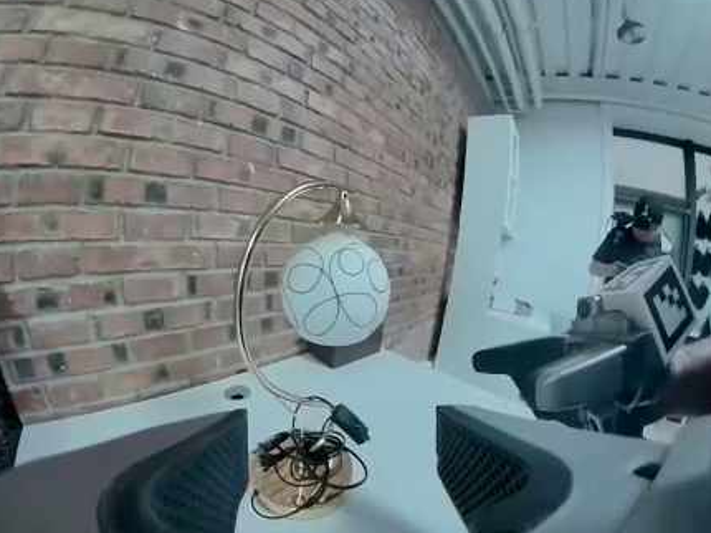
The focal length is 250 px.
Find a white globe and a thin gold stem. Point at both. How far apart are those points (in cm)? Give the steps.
White globe: pixel (336, 285), depth: about 24.6 cm
Thin gold stem: pixel (238, 307), depth: about 20.3 cm
Difference in the image plane: about 8.5 cm
Depth difference = 24.6 - 20.3 = 4.3 cm
Total distance = sqrt(difference in the image plane^2 + depth difference^2) = sqrt(8.5^2 + 4.3^2) = 9.5 cm
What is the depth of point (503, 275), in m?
1.85
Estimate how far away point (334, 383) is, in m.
0.59
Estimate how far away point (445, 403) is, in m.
0.54
